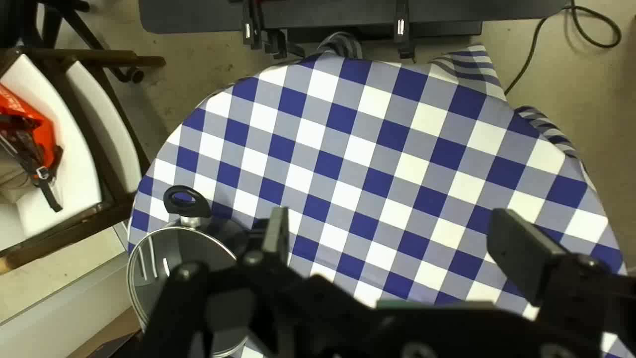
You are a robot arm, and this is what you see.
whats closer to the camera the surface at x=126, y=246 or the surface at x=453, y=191 the surface at x=453, y=191
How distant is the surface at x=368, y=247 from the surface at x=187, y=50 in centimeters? 117 cm
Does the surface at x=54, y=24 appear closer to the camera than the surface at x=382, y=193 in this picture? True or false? false
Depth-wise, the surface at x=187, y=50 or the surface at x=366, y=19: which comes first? the surface at x=366, y=19
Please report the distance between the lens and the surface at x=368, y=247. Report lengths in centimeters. 63 cm
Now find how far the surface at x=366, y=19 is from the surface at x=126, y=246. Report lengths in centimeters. 146 cm
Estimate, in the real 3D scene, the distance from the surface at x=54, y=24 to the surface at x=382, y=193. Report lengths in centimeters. 157 cm
